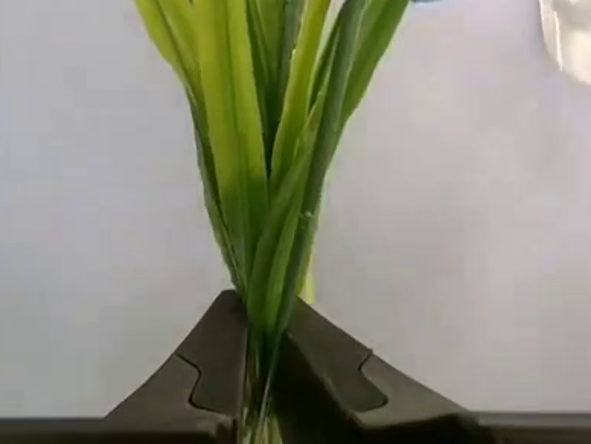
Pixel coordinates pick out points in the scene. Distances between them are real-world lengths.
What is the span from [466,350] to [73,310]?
168mm

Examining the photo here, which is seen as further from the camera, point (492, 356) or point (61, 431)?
point (492, 356)

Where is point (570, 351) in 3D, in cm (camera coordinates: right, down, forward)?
(11.1, 5.3, 22.0)

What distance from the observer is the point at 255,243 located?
0.097 m

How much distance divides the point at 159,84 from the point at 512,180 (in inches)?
6.41

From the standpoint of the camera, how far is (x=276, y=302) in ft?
0.314

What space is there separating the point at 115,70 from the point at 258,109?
15.9cm

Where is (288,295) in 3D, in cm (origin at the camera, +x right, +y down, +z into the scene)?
(-0.2, 1.4, 9.6)

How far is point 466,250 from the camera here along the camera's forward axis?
22.4 centimetres

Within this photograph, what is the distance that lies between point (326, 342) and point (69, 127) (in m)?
0.188

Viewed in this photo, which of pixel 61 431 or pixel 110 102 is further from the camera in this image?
pixel 110 102

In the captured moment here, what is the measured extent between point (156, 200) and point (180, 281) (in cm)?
3.8

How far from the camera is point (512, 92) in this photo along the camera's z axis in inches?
9.35

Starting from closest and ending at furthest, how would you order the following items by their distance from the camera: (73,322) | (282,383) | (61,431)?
(61,431), (282,383), (73,322)

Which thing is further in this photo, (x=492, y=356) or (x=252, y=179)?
(x=492, y=356)

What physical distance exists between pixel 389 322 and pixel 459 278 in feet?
0.115

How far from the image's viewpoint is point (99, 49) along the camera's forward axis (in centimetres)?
22.6

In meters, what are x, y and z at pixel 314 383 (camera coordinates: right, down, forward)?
(0.003, 0.023, 0.073)

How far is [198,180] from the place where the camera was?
0.219 m

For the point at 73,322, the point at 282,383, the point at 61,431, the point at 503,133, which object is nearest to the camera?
the point at 61,431

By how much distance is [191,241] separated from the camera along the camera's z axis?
215 mm

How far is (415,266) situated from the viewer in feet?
0.726

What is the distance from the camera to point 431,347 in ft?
0.710
